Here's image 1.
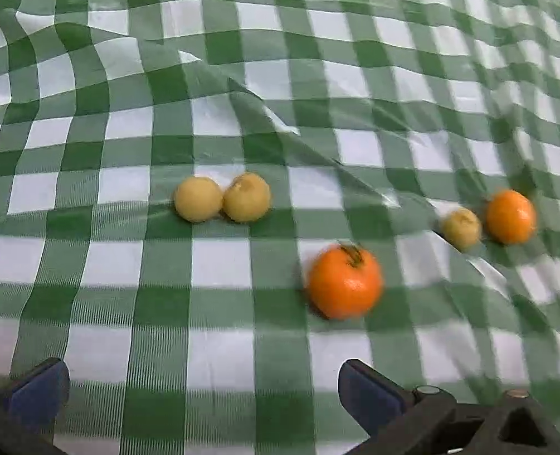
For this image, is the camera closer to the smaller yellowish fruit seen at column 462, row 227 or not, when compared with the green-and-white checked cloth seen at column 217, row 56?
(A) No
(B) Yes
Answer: B
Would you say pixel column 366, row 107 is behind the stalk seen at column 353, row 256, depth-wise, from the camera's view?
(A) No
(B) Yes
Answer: B
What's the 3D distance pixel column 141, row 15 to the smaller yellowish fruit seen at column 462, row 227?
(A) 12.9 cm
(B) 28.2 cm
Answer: B
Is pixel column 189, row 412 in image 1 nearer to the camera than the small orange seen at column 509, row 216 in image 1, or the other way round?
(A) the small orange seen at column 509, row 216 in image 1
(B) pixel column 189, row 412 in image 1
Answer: B
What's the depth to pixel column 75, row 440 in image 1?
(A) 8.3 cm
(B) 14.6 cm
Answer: B
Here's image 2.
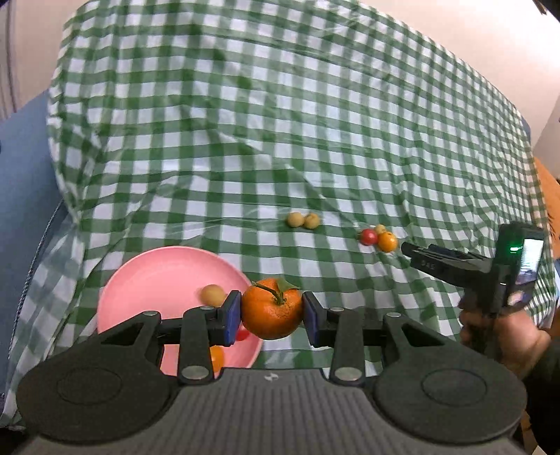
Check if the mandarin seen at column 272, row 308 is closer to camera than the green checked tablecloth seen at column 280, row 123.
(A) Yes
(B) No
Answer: A
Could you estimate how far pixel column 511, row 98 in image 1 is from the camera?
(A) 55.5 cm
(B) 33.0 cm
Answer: B
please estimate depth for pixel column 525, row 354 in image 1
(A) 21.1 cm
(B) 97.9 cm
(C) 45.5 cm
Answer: A
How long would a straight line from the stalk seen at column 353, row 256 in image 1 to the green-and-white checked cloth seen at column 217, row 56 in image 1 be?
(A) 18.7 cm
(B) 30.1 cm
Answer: A
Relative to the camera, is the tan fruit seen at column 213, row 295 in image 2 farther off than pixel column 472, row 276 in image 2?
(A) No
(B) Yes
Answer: B
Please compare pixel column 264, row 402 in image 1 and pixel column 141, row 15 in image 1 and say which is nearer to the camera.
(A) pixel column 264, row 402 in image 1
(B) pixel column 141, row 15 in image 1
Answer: A
